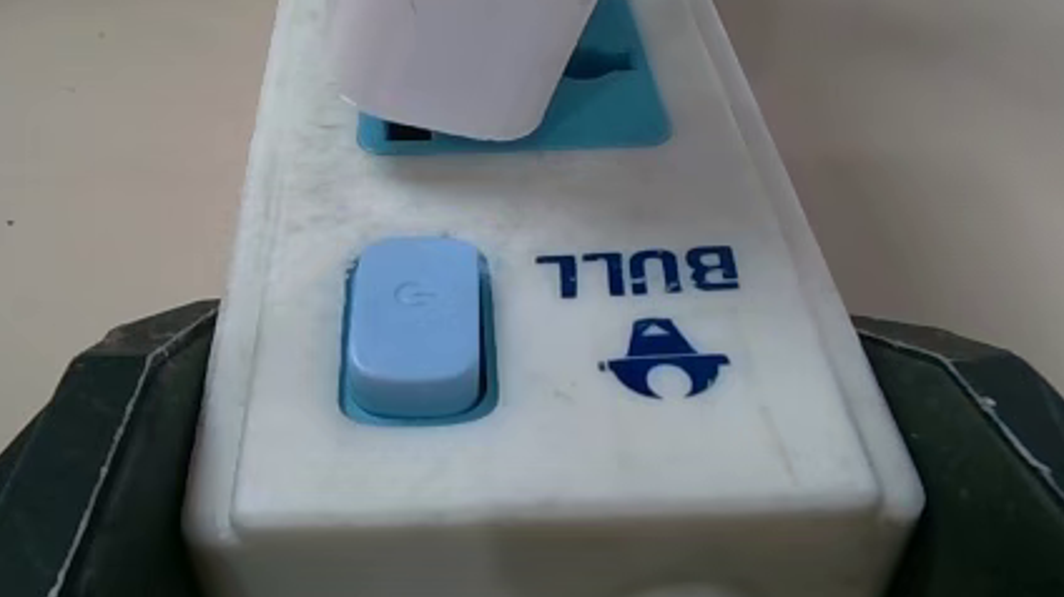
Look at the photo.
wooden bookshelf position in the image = no wooden bookshelf in view
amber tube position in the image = not in view
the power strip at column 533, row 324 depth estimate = 3.3 in
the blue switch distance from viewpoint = 3.2 in
